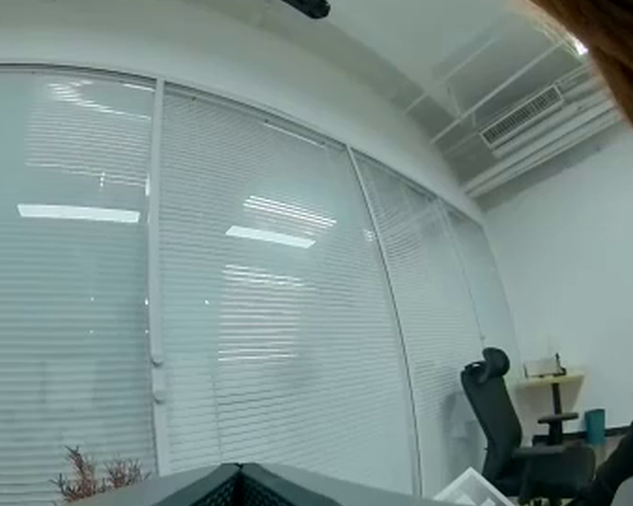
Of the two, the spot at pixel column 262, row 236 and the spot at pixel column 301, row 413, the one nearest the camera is the spot at pixel column 301, row 413.
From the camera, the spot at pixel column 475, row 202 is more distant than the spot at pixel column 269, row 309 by 2.559 metres.
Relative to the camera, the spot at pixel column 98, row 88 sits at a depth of 0.865 metres.
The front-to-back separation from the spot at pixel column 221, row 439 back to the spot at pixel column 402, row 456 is 0.406 metres.
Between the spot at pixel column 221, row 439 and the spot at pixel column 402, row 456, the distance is 0.829 metres.
